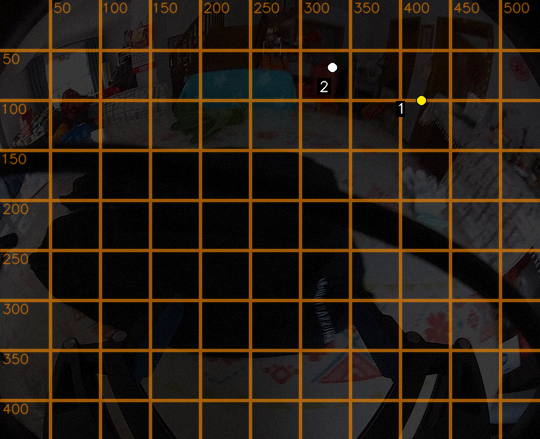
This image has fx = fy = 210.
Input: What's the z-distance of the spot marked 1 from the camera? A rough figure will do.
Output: It's roughly 168 centimetres from the lens.
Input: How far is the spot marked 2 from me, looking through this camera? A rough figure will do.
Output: 191 centimetres from the camera.
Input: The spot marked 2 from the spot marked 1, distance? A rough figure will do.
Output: That's roughly 123 centimetres.
